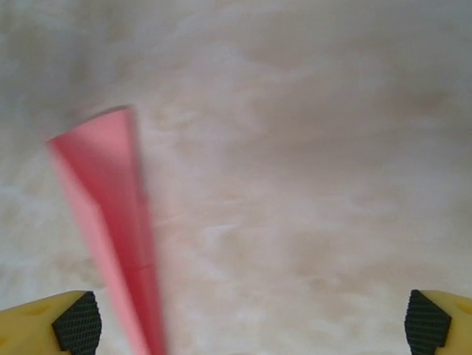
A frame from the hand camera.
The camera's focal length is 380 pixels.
Distance from the jaw tips to the dart near (113, 230) along the approach axis? Use cm.
=> 14 cm
What is the lateral distance, with direction, from the gripper tips to the dart near (113, 230)? Use cm.
=> left 9 cm
